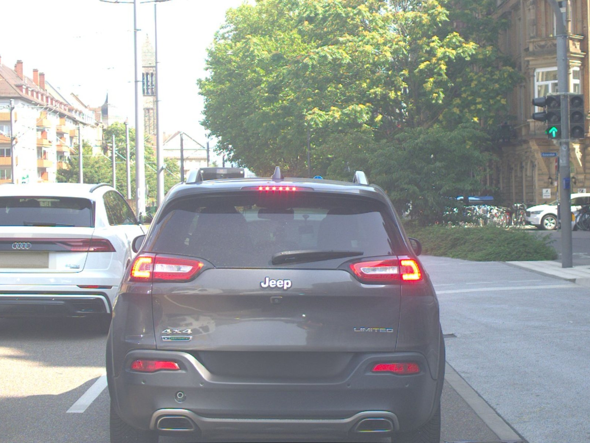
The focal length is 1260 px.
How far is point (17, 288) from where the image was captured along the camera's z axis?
12853 millimetres

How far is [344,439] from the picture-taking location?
633 cm

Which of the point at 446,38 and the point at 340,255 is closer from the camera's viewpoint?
the point at 340,255

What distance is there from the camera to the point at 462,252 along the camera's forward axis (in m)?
29.6

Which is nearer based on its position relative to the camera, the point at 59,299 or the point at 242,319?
the point at 242,319

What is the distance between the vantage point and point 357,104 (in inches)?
2561

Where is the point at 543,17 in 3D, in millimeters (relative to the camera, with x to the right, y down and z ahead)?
(12057, -9810, 61383)

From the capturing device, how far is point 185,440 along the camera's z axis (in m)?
6.70

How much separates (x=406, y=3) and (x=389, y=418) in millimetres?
59733

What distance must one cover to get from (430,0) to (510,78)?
7339 mm

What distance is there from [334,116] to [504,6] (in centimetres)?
1235

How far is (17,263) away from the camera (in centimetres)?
1293

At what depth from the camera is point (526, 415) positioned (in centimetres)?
900

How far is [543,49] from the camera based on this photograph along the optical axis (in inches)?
2417

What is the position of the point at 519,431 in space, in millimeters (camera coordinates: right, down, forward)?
(1491, 1382, 8415)

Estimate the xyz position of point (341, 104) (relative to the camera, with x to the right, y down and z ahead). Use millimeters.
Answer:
(2415, -6066, 66059)

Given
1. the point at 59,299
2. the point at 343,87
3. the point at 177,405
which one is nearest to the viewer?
the point at 177,405

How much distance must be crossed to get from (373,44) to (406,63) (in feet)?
13.7

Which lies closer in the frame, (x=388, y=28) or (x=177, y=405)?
(x=177, y=405)

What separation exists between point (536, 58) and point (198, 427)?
5707cm

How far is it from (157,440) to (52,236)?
6407 millimetres

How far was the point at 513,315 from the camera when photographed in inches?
610

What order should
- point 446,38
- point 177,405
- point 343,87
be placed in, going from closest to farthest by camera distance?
point 177,405 → point 446,38 → point 343,87
